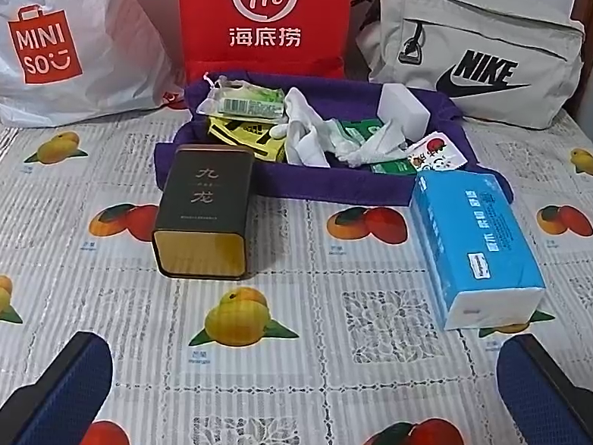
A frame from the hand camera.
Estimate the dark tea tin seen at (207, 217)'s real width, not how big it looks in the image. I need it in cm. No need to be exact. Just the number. 8
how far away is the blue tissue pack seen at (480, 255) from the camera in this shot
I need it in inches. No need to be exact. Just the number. 15
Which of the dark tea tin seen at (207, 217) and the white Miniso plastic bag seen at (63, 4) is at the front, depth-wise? dark tea tin
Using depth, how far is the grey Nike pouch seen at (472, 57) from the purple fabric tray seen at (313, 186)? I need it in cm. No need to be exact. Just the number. 32
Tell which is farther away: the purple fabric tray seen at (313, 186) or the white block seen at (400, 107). white block
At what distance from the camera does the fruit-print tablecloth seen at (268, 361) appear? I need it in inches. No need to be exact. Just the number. 14
